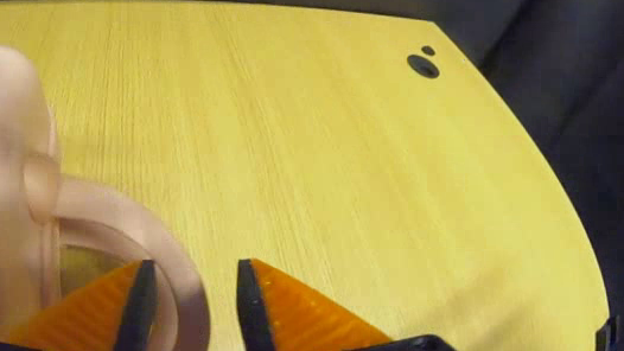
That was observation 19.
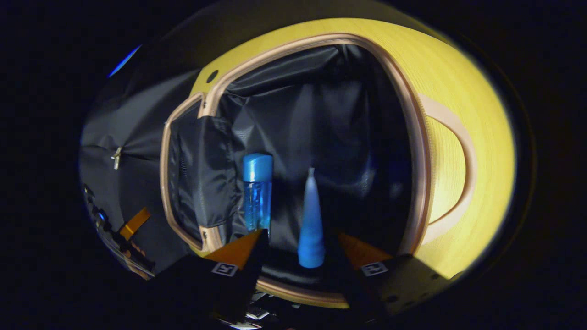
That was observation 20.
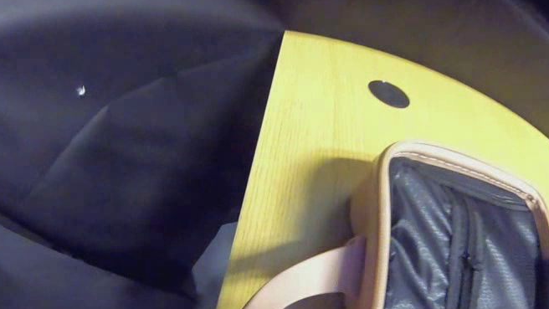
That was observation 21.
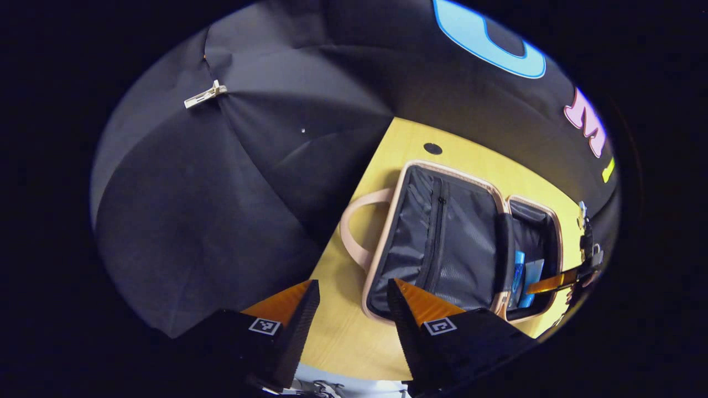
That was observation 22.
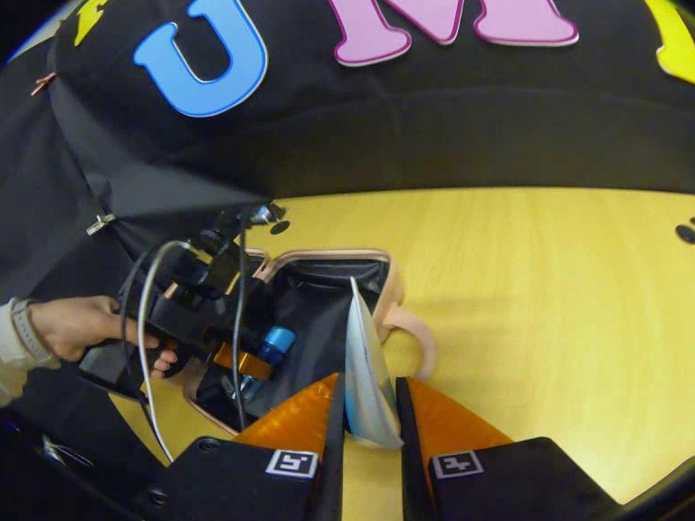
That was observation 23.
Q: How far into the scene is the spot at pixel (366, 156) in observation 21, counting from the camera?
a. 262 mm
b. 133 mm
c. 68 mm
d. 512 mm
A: a
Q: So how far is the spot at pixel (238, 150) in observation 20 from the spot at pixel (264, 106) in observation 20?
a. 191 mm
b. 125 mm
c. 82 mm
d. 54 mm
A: c
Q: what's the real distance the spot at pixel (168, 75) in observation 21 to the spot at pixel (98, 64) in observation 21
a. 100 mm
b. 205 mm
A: a
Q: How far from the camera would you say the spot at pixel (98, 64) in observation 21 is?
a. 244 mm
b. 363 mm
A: a
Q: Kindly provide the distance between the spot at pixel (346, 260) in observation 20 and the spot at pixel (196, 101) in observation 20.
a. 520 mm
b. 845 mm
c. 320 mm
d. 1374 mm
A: c
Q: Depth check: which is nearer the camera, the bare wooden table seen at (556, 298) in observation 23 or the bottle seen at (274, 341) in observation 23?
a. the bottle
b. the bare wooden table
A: b
